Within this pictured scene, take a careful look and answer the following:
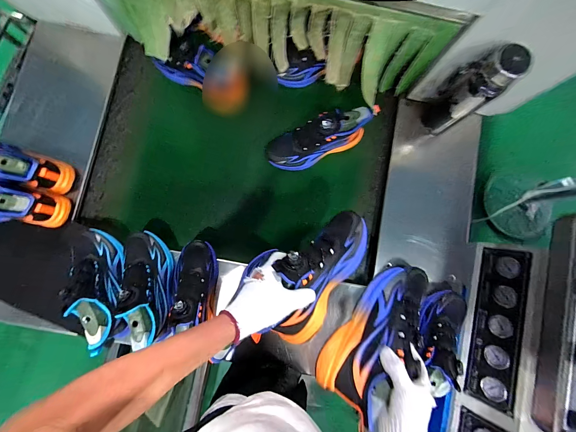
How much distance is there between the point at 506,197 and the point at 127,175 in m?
1.687

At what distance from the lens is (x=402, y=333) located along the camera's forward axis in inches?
17.12

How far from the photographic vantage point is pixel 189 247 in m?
0.589

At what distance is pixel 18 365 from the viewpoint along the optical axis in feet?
3.931

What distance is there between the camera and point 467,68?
526mm

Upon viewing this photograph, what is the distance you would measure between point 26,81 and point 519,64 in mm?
1113

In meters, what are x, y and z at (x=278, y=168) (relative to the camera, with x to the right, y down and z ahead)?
(-0.026, -0.129, 0.685)

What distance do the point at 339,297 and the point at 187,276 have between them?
377 millimetres

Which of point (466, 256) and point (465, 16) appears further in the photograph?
point (466, 256)

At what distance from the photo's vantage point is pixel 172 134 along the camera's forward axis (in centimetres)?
72.3

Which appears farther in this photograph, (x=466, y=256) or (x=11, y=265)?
(x=466, y=256)

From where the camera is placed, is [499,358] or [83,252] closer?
[83,252]

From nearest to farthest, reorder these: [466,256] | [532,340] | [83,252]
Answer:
[83,252] → [532,340] → [466,256]

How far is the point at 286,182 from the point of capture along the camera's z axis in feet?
2.245

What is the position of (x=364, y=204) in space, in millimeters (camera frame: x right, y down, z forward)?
(212, -31, 697)

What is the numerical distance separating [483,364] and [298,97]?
89.8cm

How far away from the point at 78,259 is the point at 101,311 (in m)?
0.133

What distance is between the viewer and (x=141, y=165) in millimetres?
679

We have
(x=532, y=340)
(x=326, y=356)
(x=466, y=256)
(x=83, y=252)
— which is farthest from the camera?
(x=466, y=256)

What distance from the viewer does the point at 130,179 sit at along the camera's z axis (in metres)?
0.667

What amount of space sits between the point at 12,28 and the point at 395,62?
1.172 m

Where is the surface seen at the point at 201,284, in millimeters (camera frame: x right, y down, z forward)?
(-190, 150, 555)

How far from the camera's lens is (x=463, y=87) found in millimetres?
568
